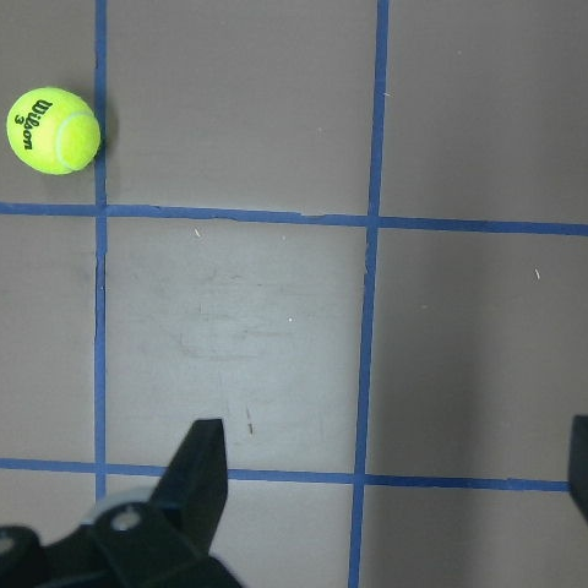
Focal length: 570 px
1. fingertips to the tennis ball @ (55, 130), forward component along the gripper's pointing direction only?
Approximately 11.9 inches
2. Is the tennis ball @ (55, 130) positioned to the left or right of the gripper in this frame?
Left
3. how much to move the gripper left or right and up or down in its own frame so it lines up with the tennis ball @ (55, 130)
9.8 inches to the left, then 4.0 inches up
